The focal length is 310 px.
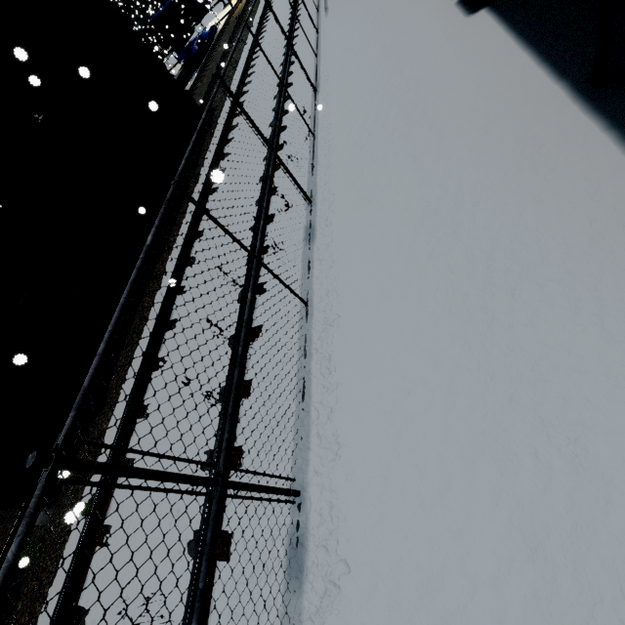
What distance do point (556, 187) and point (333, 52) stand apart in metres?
7.71

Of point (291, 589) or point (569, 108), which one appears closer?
point (291, 589)

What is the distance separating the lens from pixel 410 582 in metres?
2.18

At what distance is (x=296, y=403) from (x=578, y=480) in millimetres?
2334

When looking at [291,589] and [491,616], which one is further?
[291,589]

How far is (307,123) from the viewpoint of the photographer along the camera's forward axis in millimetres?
6090

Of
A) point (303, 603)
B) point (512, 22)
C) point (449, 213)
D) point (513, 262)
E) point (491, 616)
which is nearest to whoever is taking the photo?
point (491, 616)

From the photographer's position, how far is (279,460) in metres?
3.09

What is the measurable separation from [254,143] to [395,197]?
5.12m

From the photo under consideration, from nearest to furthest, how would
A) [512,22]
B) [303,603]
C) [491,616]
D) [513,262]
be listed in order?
[491,616] < [303,603] < [513,262] < [512,22]

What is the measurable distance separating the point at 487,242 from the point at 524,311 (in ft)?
2.93

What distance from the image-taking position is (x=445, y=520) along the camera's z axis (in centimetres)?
228

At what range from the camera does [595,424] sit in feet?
7.29

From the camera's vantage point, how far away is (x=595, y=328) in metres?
2.53

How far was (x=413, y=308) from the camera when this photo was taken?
327 centimetres

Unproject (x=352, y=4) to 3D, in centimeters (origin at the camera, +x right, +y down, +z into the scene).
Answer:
(126, -985, 999)

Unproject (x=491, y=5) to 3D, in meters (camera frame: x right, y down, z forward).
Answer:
(3.36, -5.75, 5.86)

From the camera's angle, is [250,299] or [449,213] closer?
[250,299]

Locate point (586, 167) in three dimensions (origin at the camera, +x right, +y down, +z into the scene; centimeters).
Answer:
(290, -153, 330)

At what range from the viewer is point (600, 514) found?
199 centimetres

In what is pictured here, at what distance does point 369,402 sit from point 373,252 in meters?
1.88

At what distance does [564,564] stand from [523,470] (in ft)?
1.75

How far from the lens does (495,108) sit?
446 centimetres
